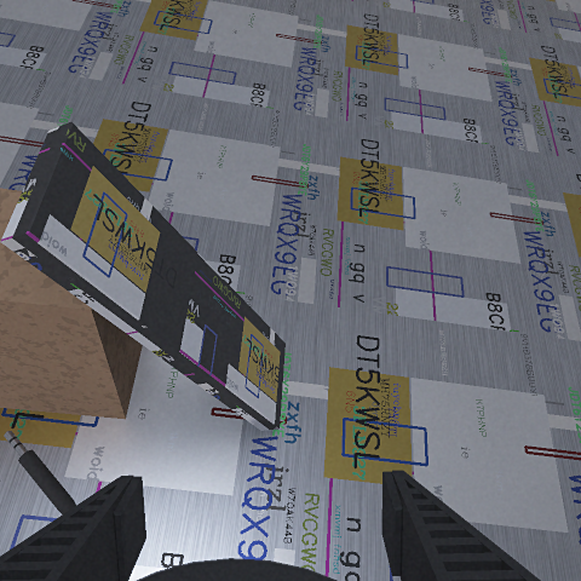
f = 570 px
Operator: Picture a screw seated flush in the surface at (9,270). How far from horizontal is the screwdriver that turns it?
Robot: 90°.
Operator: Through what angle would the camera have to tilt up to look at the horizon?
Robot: 56°.
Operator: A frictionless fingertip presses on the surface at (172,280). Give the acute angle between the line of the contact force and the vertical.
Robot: 57°.
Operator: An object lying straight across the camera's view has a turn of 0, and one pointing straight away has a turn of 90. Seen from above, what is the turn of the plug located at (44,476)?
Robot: 44°.
